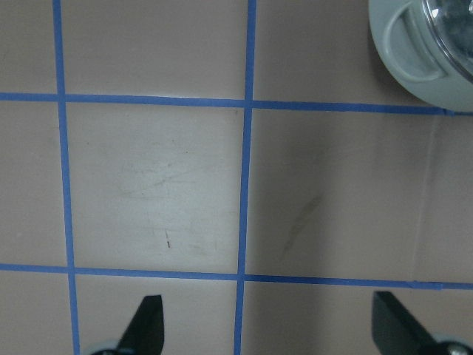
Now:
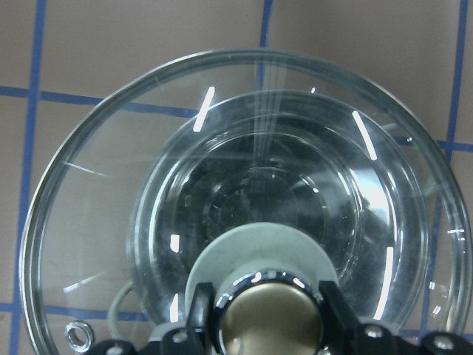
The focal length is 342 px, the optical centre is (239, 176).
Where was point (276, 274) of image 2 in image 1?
out of view
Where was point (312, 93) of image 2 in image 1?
out of view
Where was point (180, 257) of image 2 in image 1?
out of view
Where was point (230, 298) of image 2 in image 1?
out of view
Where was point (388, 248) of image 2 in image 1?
out of view
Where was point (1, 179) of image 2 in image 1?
out of view
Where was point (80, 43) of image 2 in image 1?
out of view
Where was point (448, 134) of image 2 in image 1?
out of view
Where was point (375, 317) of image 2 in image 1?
out of view
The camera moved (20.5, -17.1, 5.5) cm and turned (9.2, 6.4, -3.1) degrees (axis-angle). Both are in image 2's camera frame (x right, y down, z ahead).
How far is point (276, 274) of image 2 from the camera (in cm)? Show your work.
Same point in image 1: out of view, so can't triangulate
Estimated depth: about 14.0 cm
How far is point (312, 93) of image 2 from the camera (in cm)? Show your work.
Same point in image 1: out of view, so can't triangulate
Estimated depth: about 22.7 cm
